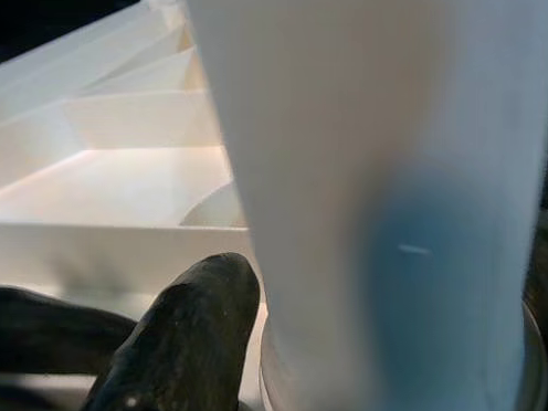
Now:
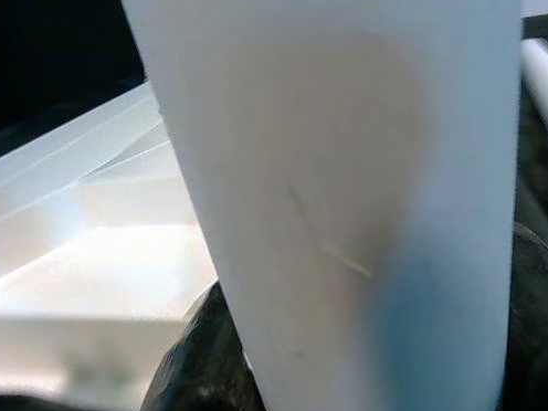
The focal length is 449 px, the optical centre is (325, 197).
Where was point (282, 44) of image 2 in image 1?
out of view
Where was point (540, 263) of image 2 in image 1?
on the gripper
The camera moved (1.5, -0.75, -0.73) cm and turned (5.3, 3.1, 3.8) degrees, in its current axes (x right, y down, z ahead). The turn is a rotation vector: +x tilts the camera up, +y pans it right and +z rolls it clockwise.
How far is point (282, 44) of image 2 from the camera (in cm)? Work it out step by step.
Same point in image 1: out of view, so can't triangulate
Depth: about 5.2 cm
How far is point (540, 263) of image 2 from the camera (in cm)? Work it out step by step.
Same point in image 1: it moves with the camera, so can't triangulate
Depth: about 6.5 cm
